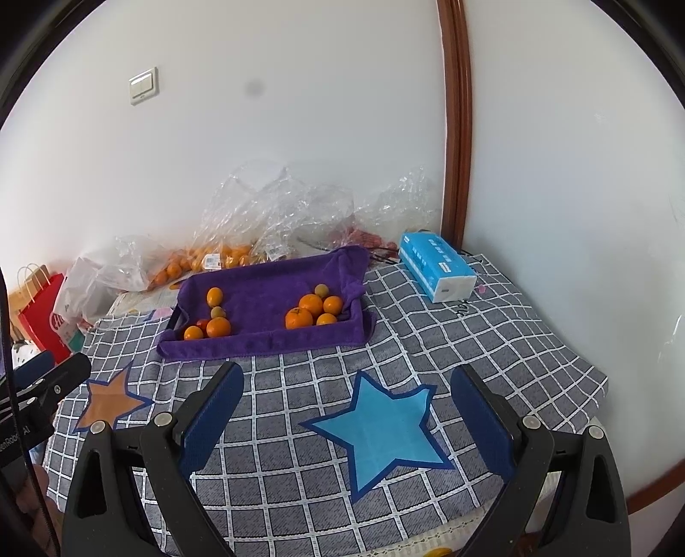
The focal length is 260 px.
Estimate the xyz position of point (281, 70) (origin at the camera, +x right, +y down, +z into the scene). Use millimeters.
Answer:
(-150, -509, 432)

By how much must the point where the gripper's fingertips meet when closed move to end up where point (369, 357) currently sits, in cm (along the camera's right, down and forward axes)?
(3.0, 5.5, 22.8)

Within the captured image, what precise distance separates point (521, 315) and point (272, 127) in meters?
0.66

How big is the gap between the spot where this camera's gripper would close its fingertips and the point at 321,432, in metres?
0.18

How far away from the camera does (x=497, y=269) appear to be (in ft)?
1.78

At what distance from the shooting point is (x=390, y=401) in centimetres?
29.6

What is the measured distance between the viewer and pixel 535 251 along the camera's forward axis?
442 mm

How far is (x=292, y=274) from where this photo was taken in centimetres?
52.7

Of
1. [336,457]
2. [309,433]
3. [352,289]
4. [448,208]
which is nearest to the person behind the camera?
[336,457]

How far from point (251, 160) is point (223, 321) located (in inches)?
15.59

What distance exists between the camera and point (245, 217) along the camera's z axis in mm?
564

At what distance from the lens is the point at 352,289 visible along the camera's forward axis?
420 mm

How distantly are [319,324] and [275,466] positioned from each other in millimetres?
210

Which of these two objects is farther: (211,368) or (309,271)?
(309,271)

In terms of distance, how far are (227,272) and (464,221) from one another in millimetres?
630

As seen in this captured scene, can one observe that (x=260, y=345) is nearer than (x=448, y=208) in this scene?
Yes

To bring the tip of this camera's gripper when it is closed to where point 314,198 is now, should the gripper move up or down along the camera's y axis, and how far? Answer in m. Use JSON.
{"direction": "up", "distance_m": 0.217}

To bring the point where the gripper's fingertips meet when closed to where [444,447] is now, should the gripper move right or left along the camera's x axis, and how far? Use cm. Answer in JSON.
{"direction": "right", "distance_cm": 10.7}

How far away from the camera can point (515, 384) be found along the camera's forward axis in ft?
0.94

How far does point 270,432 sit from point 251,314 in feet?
0.74

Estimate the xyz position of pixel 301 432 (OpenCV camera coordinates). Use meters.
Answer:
(-0.052, 0.159, 0.265)

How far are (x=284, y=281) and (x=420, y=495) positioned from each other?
17.11 inches

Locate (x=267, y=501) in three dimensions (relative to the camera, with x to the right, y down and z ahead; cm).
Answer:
(-8.3, 21.7, 19.9)

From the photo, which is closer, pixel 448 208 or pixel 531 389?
pixel 531 389

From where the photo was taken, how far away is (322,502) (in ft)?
0.67

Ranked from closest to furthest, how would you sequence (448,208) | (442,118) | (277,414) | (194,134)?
(277,414), (194,134), (442,118), (448,208)

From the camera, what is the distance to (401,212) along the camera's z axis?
599 millimetres
